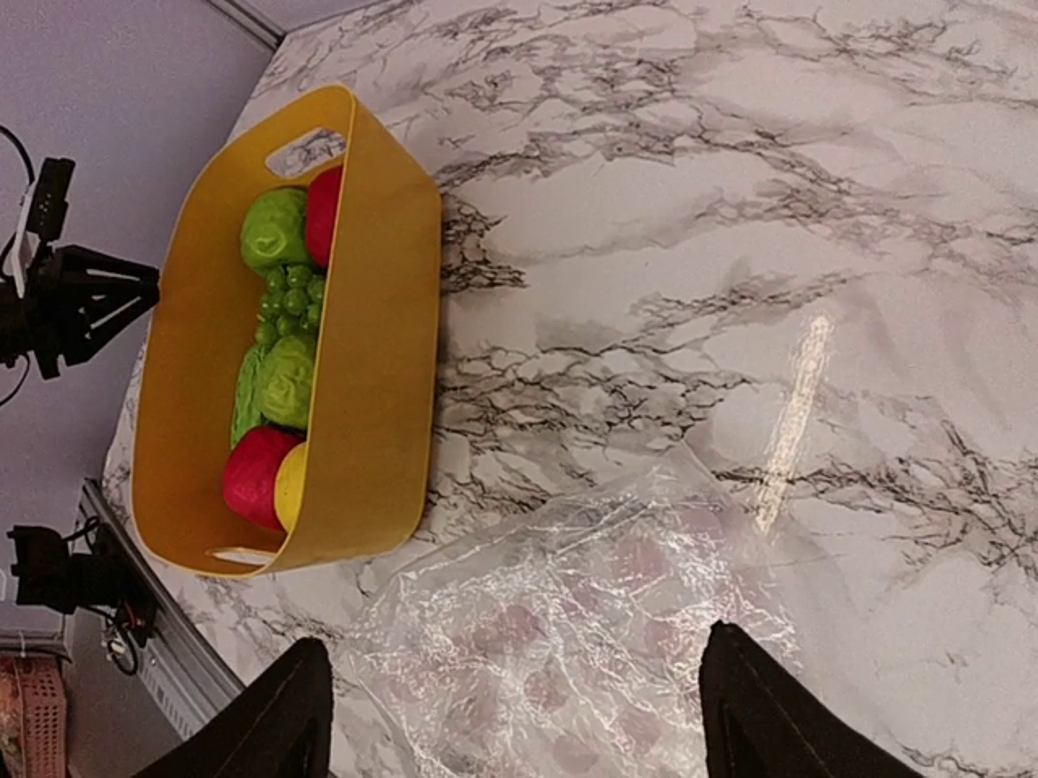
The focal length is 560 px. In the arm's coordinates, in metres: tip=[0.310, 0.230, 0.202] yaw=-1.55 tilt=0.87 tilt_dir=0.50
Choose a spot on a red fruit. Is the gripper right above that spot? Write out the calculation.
Red fruit: at (250, 474)
Going straight down, the gripper lands at: (696, 585)
Error right in the image ≈ -0.261 m
Error up in the image ≈ 0.066 m
Image right, in the arm's axes = (cos(yaw), sin(yaw)) = (cos(-1.55), sin(-1.55)) = (0.021, -1.000)
Image up, in the arm's axes = (-sin(yaw), cos(yaw)) = (1.000, 0.021)
Move = error right · image right + error up · image up = -0.261 · (0.021, -1.000) + 0.066 · (1.000, 0.021) = (0.061, 0.262) m
Target = tip + move = (0.310, 0.230) + (0.061, 0.262) = (0.371, 0.492) m
Distance to move = √(0.061² + 0.262²) = 0.269 m
Lined up (within 0.02 m)? 0.269 ≥ 0.02, so no
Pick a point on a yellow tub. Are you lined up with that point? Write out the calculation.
Yellow tub: at (377, 347)
Going straight down, the gripper lands at: (696, 585)
Error right in the image ≈ -0.147 m
Error up in the image ≈ 0.130 m
Image right, in the arm's axes = (cos(yaw), sin(yaw)) = (cos(-1.55), sin(-1.55)) = (0.021, -1.000)
Image up, in the arm's axes = (-sin(yaw), cos(yaw)) = (1.000, 0.021)
Move = error right · image right + error up · image up = -0.147 · (0.021, -1.000) + 0.130 · (1.000, 0.021) = (0.127, 0.150) m
Target = tip + move = (0.310, 0.230) + (0.127, 0.150) = (0.437, 0.380) m
Distance to move = √(0.127² + 0.150²) = 0.197 m
Lined up (within 0.02 m)? 0.197 ≥ 0.02, so no
